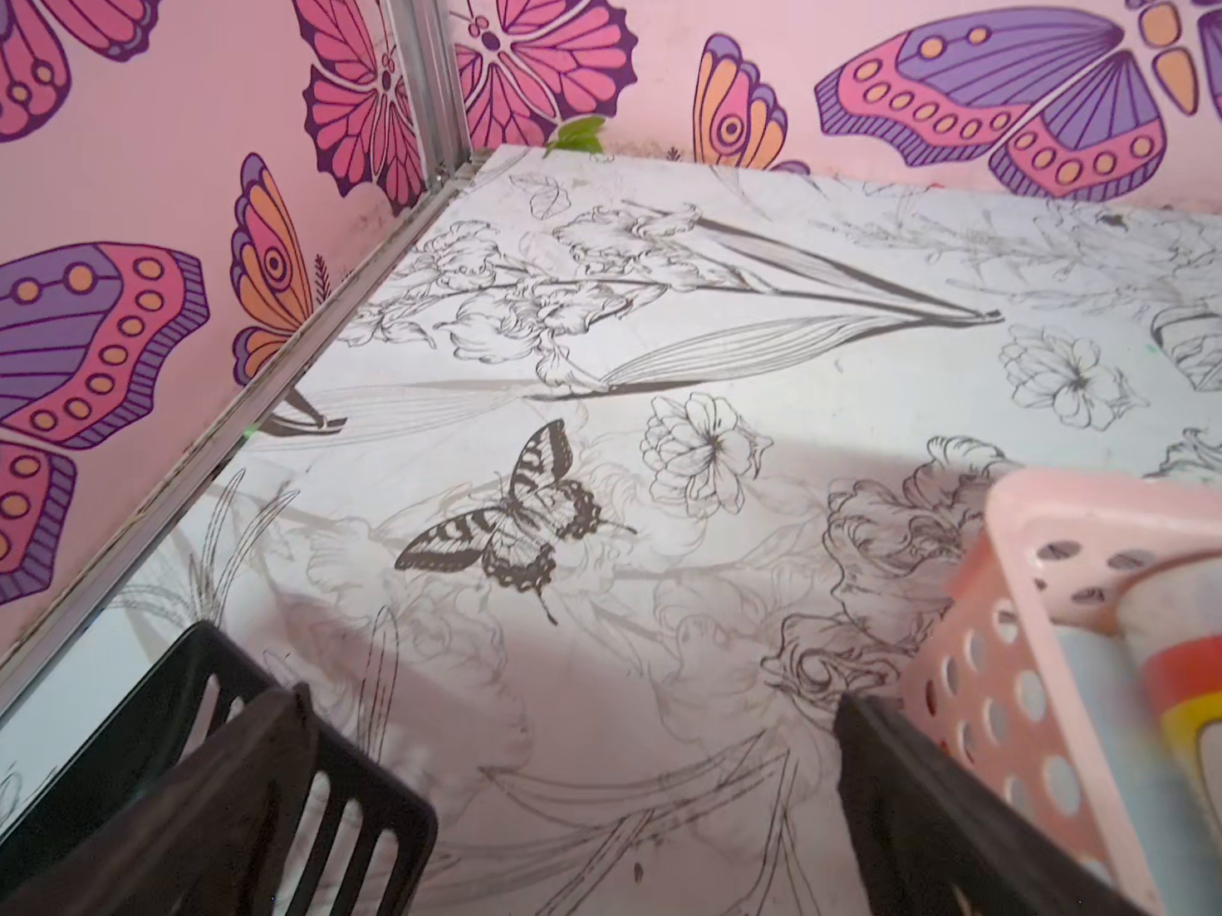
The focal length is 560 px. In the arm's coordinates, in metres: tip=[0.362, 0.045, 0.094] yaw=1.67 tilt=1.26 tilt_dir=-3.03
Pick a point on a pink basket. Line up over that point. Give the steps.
Pink basket: at (1075, 530)
Where the gripper would land: (589, 832)
Offset right in the image ≈ 0.112 m
Offset up in the image ≈ 0.039 m
Image right, in the arm's axes = (cos(yaw), sin(yaw)) = (cos(1.67), sin(1.67)) = (-0.099, 0.995)
Image up, in the arm's axes = (-sin(yaw), cos(yaw)) = (-0.995, -0.099)
Move = offset right × image right + offset up × image up = 0.112 × (-0.099, 0.995) + 0.039 × (-0.995, -0.099) = (-0.050, 0.108) m
Target = tip + move = (0.362, 0.045) + (-0.050, 0.108) = (0.312, 0.153) m
Distance to move = √((-0.050)² + 0.108²) = 0.119 m
Lined up already (within 0.02 m)? 0.119 ≥ 0.02, so no
